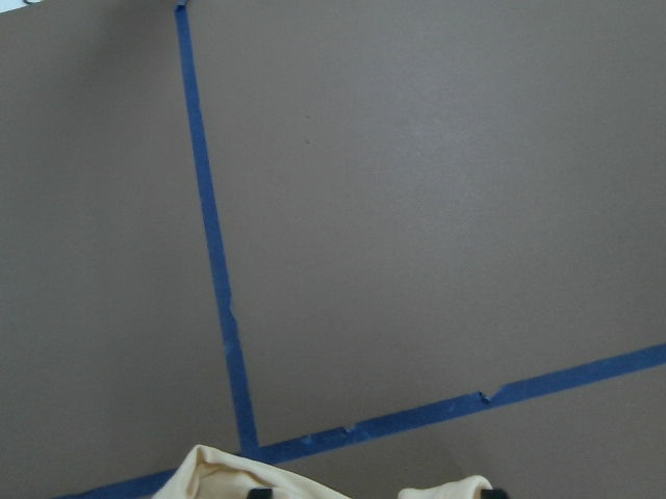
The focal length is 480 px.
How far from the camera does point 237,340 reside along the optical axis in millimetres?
281

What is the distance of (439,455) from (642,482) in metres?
0.095

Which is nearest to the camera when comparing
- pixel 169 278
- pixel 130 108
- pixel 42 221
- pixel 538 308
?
pixel 538 308

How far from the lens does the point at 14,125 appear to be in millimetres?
367

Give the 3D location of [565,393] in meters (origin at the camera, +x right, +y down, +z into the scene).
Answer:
(0.119, 0.075, 0.247)

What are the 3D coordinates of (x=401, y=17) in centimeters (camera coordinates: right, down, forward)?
(5.0, -17.3, 36.1)

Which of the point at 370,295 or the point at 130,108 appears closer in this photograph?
the point at 370,295

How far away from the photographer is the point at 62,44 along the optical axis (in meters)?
0.394

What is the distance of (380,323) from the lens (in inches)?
10.79

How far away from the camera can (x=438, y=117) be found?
0.322 m

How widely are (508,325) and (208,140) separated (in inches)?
9.08

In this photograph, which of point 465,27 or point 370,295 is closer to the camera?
point 370,295

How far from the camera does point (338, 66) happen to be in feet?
1.146

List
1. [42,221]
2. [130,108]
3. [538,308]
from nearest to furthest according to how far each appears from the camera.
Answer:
[538,308]
[42,221]
[130,108]

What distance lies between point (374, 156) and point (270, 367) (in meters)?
0.149

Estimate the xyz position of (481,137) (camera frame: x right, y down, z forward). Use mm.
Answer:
(95, -72, 312)

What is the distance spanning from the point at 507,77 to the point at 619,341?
184 millimetres

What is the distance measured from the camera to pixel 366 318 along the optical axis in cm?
27.6

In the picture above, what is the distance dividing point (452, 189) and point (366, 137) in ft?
0.223

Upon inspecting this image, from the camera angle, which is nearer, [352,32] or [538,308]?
[538,308]

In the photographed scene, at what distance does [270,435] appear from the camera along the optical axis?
0.848 feet

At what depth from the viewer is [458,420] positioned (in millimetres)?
249

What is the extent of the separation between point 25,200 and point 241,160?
15.7cm
